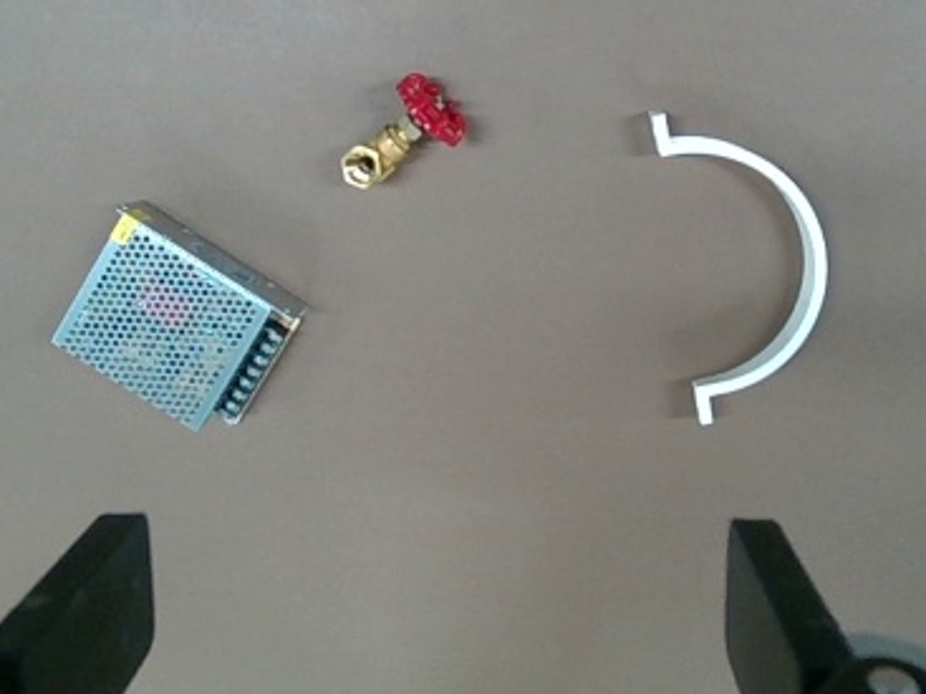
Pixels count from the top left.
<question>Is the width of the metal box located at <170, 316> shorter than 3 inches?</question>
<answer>no</answer>
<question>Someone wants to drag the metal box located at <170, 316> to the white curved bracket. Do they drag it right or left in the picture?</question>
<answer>right</answer>
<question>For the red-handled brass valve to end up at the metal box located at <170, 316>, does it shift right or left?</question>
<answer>left</answer>
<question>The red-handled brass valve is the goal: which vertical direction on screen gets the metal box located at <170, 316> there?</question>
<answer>up</answer>
